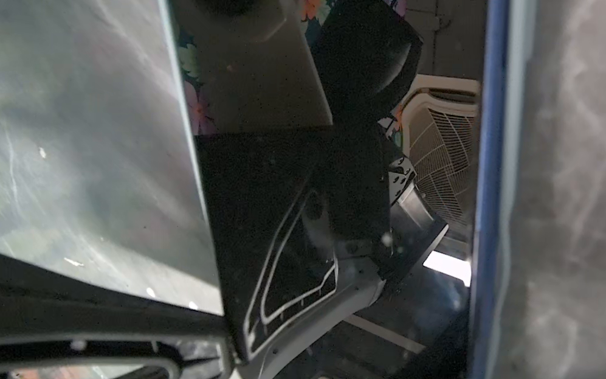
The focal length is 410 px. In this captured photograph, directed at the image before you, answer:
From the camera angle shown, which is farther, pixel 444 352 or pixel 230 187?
pixel 230 187

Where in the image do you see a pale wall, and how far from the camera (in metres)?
(527,48), 0.058 metres

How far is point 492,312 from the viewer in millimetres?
75

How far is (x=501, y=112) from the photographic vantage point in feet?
0.206

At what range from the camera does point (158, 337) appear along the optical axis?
0.107 metres

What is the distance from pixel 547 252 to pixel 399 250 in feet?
0.096

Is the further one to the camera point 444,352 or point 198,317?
point 198,317

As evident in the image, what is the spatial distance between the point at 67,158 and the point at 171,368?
4.30 inches

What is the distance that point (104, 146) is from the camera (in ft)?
0.534

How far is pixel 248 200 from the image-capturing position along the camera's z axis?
0.099m

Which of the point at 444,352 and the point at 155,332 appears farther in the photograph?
the point at 155,332

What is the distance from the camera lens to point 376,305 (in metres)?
0.088

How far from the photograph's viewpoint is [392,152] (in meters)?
0.078

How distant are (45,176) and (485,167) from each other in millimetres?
197

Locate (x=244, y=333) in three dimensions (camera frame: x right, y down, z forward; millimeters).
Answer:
(-14, 35, 112)

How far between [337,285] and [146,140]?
81 millimetres

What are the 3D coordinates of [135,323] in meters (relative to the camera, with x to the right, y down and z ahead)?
(-0.037, 0.030, 0.106)

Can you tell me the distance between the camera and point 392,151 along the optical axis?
0.254 feet
